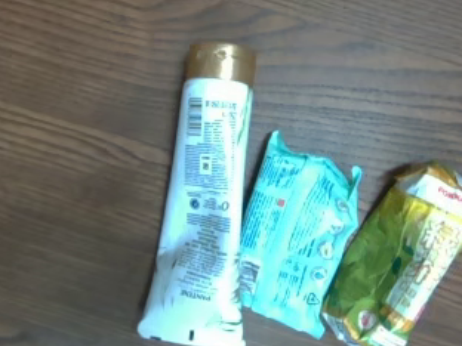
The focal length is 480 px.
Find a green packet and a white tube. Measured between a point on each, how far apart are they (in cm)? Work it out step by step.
Green packet: pixel (301, 212), depth ≈ 34.0 cm
White tube: pixel (193, 305), depth ≈ 33.1 cm
Difference across the image ≈ 9.9 cm
Depth difference = 34.0 - 33.1 = 0.9 cm
Straight-line distance = sqrt(difference across the image^2 + depth difference^2) = sqrt(9.9^2 + 0.9^2) = 9.9 cm
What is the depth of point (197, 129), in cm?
32.2
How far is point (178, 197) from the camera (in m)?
0.338
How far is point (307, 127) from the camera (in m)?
0.366
